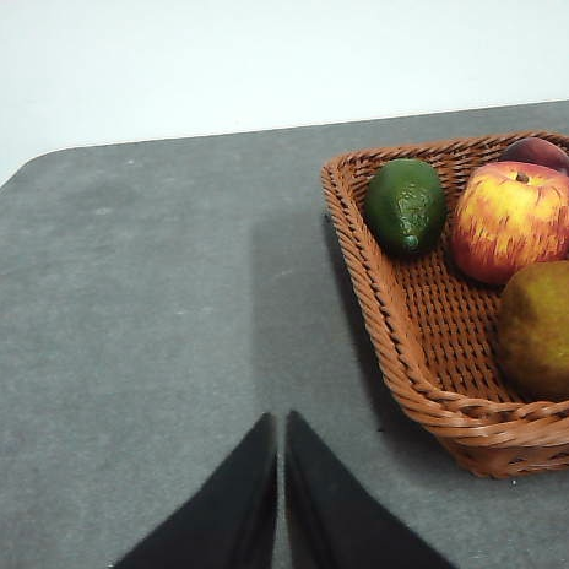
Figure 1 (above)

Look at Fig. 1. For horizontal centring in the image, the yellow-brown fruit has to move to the left.
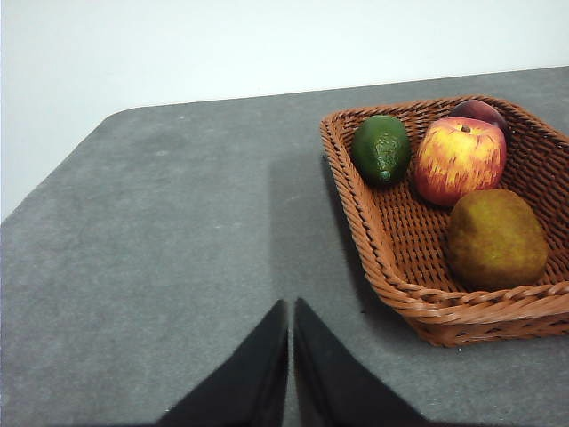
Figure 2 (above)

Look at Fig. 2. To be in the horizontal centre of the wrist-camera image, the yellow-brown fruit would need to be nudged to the left.
